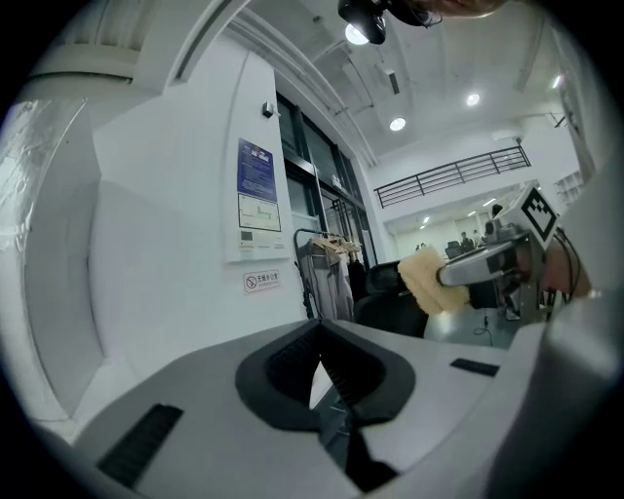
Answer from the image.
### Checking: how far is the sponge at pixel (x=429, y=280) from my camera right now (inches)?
That's 6.2 inches.

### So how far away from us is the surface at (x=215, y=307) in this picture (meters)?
Approximately 0.576 meters.

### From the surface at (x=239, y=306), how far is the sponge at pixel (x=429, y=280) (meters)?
Best guess: 0.773 meters.

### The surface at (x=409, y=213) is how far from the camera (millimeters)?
Roughly 4384 millimeters from the viewpoint.

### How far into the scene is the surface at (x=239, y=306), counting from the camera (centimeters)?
Somewhere near 66.9 centimeters.

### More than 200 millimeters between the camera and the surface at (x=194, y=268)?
Yes

